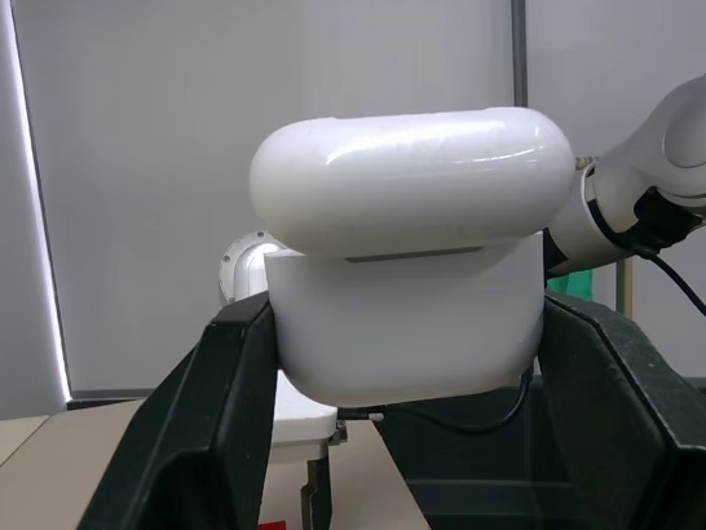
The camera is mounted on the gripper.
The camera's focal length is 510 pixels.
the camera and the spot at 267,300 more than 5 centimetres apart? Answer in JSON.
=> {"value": true}
